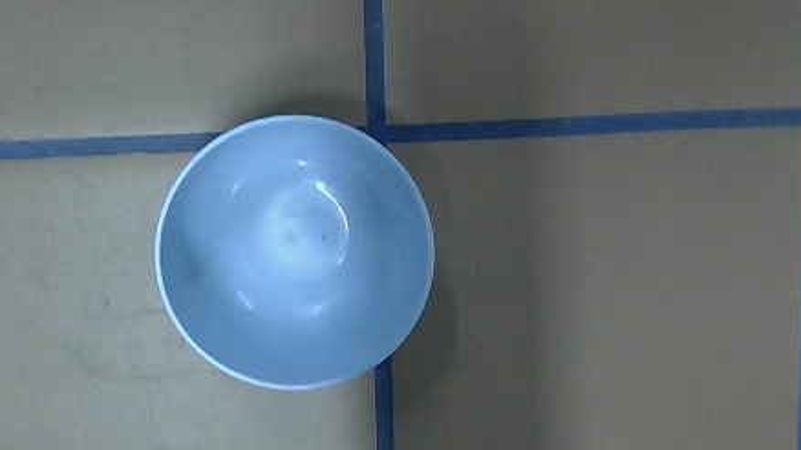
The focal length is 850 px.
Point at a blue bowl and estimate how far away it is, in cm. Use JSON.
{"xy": [295, 247], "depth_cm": 46.6}
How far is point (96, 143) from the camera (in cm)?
46.0
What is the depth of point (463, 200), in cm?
46.5
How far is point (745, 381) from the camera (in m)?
0.480
